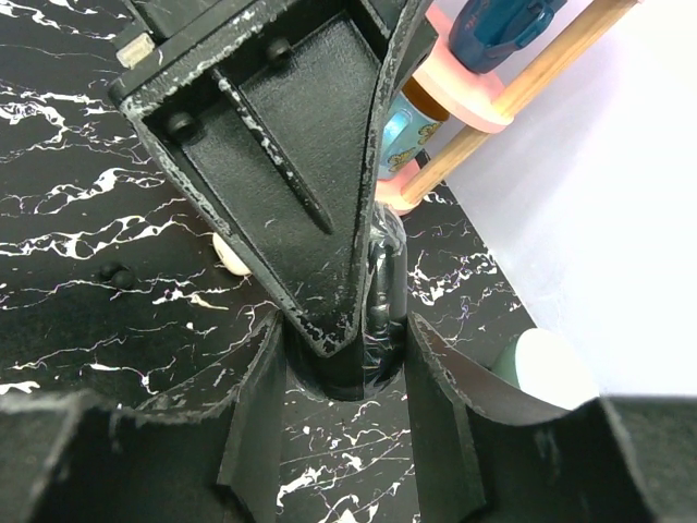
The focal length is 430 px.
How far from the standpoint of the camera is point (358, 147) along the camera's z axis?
115mm

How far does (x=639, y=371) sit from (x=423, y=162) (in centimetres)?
43.4

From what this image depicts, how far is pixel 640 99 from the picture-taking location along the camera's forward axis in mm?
523

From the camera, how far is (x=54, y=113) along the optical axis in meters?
0.393

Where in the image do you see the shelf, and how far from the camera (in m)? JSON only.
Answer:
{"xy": [471, 96], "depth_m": 0.460}

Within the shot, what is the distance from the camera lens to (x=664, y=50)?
0.499m

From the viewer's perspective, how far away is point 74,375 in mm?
300

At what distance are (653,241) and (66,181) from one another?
2.166 feet

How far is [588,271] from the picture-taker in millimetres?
605

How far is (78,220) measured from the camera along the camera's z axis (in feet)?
1.170

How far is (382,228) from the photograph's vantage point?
0.130 m

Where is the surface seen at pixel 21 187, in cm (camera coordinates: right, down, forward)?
(-27.1, -6.4, 34.4)

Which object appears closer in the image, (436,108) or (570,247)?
(436,108)

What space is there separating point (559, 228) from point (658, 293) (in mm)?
151

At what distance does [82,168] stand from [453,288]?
0.460m

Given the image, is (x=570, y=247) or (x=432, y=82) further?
(x=570, y=247)

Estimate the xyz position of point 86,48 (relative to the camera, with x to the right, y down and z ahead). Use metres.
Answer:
(-0.285, -0.233, 0.452)

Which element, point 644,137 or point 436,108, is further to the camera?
point 644,137
